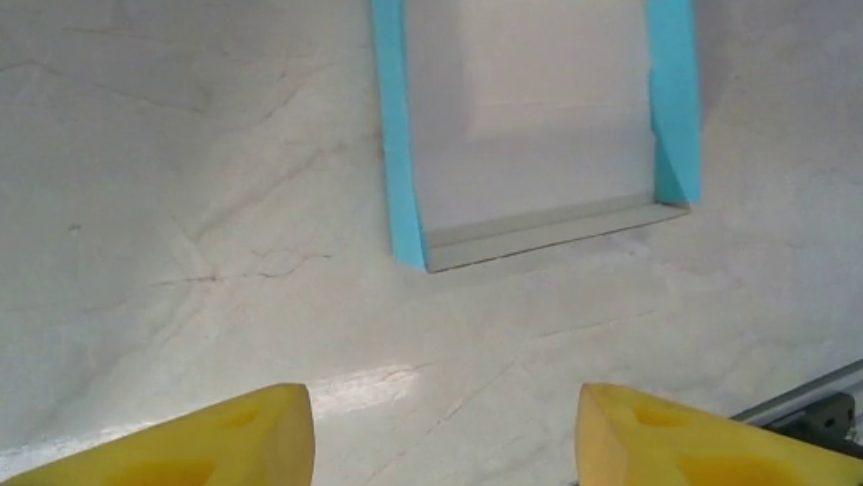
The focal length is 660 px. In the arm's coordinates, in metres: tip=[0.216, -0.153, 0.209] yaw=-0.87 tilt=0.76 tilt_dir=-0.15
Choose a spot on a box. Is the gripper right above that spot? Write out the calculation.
Box: pixel (533, 9)
Spot straight below the gripper: (148, 270)
Offset right in the picture ≈ 0.194 m
Offset up in the picture ≈ 0.127 m
Picture right, in the arm's axes = (cos(yaw), sin(yaw)) = (cos(-0.87), sin(-0.87)) = (0.645, -0.764)
Picture up, in the arm's axes = (-sin(yaw), cos(yaw)) = (0.764, 0.645)
Move = offset right · picture right + offset up · picture up = 0.194 · (0.645, -0.764) + 0.127 · (0.764, 0.645) = (0.222, -0.066) m
Goal = tip + move = (0.216, -0.153) + (0.222, -0.066) = (0.438, -0.219) m
Distance to move = √(0.222² + (-0.066)²) = 0.232 m
Lined up (within 0.02 m)? 0.232 ≥ 0.02, so no
